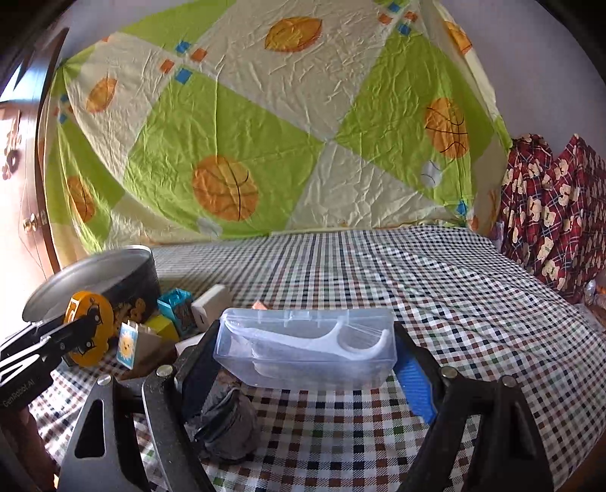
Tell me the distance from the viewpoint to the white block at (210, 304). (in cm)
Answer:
22.9 cm
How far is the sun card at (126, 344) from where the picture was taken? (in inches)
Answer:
6.1 in
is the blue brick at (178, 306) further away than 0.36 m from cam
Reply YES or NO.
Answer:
NO
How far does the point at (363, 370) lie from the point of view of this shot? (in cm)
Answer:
8.5 cm
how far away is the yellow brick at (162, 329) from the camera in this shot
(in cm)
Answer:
20.1 cm
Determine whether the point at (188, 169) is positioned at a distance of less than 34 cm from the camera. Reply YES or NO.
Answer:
NO
